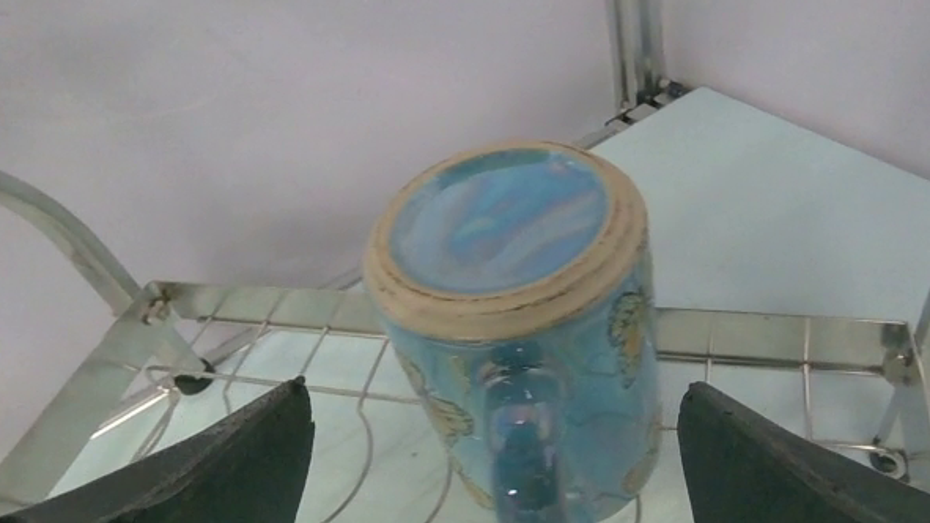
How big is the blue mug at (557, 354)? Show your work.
Physical span ≈ 13.6 cm
Opposite edges: (459, 156), (630, 500)
Span in pixels = √((630 - 459)² + (500 - 156)²) = 384 px
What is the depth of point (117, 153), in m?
0.398
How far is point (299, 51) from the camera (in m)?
0.424
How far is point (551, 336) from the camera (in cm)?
17.4
